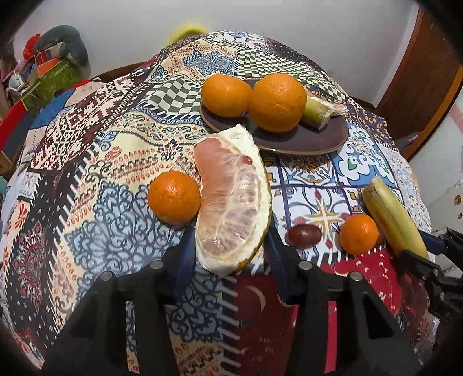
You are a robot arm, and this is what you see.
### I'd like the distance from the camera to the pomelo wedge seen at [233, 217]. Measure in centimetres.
11.3 centimetres

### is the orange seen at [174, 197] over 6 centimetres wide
No

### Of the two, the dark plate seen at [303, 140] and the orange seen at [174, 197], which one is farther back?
The dark plate

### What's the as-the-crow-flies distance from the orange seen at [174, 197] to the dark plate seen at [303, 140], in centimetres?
15.0 centimetres

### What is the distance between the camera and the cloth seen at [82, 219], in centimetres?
10.0 centimetres

